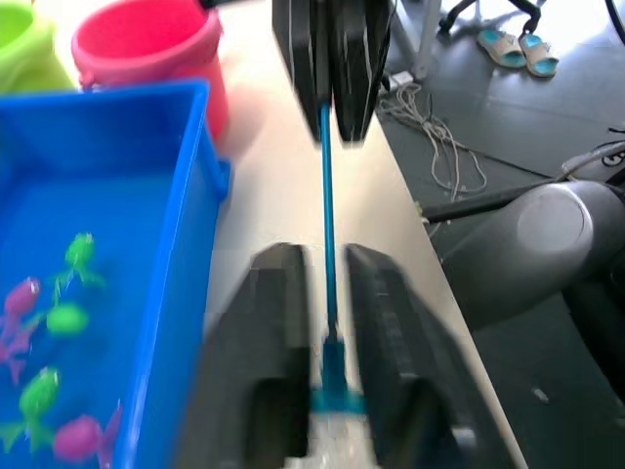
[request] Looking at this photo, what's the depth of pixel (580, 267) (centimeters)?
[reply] About 32.9 cm from the camera.
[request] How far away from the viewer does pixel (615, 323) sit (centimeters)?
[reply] It's roughly 34.3 cm from the lens.
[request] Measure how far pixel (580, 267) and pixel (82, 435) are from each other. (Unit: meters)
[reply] Roughly 0.379 m in a straight line.
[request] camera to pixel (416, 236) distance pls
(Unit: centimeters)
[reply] Depth: 28.9 cm.
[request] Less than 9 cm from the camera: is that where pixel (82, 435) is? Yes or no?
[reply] No.
